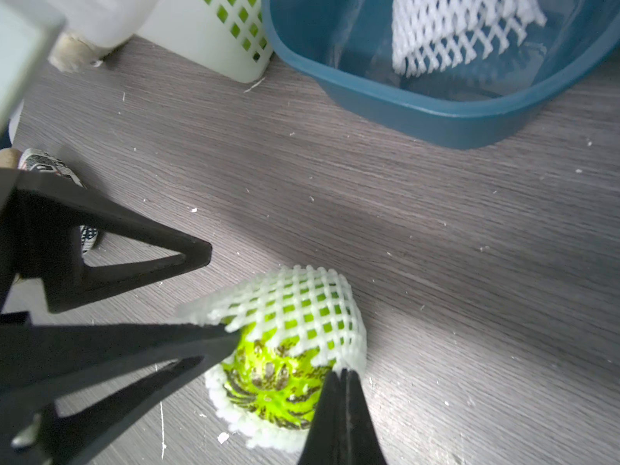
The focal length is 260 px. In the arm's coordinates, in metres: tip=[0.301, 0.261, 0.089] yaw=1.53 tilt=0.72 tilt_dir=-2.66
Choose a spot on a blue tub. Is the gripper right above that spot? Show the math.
Blue tub: pixel (462, 107)
Where the gripper would land: (393, 338)
Offset right in the image ≈ 0.043 m
Offset up in the image ≈ 0.095 m
Image right, in the arm's axes = (cos(yaw), sin(yaw)) = (cos(1.53), sin(1.53)) = (0.041, 0.999)
Image up, in the arm's axes = (-sin(yaw), cos(yaw)) = (-0.999, 0.041)
Move = offset right × image right + offset up × image up = 0.043 × (0.041, 0.999) + 0.095 × (-0.999, 0.041) = (-0.093, 0.047) m
New position = tip + move = (0.301, 0.261) + (-0.093, 0.047) = (0.208, 0.308) m
Length of the move = √((-0.093)² + 0.047²) = 0.104 m
Lined up (within 0.02 m)? 0.104 ≥ 0.02, so no
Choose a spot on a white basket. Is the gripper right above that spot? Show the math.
White basket: pixel (211, 31)
Where the gripper would land: (393, 338)
Offset right in the image ≈ -0.090 m
Offset up in the image ≈ 0.170 m
Image right, in the arm's axes = (cos(yaw), sin(yaw)) = (cos(1.53), sin(1.53)) = (0.041, 0.999)
Image up, in the arm's axes = (-sin(yaw), cos(yaw)) = (-0.999, 0.041)
Move = offset right × image right + offset up × image up = -0.090 × (0.041, 0.999) + 0.170 × (-0.999, 0.041) = (-0.174, -0.083) m
New position = tip + move = (0.301, 0.261) + (-0.174, -0.083) = (0.127, 0.178) m
Length of the move = √((-0.174)² + (-0.083)²) = 0.193 m
Lined up (within 0.02 m)? 0.193 ≥ 0.02, so no
